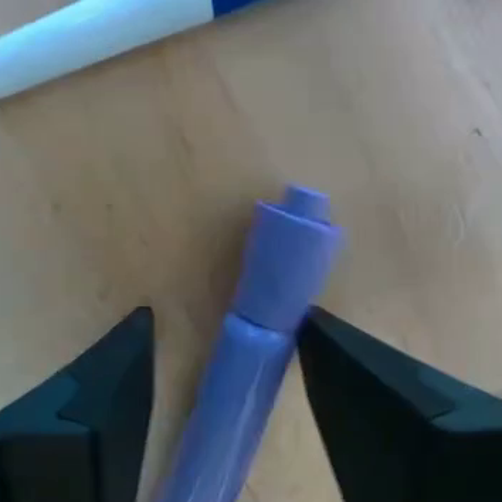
tool tip to the purple marker at (272,277), in tool frame
A. right 5 millimetres / up 21 millimetres / back 16 millimetres
B. right 5 millimetres / down 21 millimetres / back 16 millimetres
-> A
how far from the barrel at (253,353) are the gripper tips right now
-> 19 millimetres.
